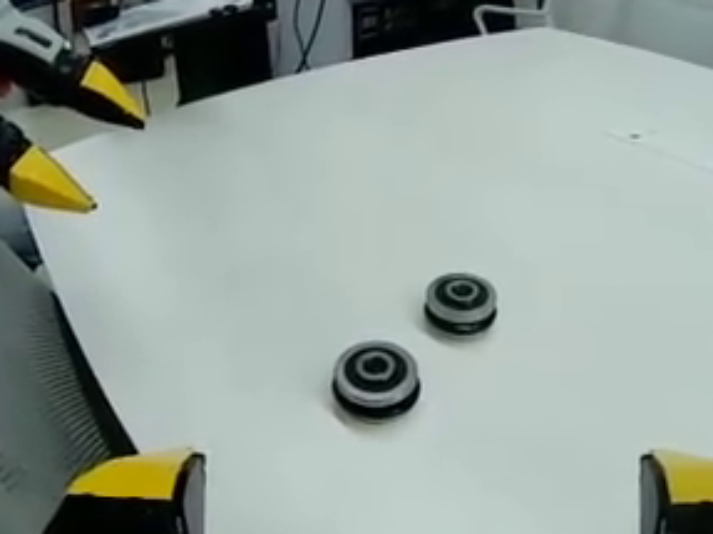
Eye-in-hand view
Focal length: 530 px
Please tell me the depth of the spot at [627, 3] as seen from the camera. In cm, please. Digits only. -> 113.3
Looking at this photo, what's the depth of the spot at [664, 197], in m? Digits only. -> 0.427
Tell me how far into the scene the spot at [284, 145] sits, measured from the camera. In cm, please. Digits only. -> 54.1
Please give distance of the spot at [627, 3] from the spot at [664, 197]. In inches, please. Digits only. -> 40.9
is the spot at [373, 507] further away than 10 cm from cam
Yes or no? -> yes
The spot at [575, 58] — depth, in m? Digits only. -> 0.859
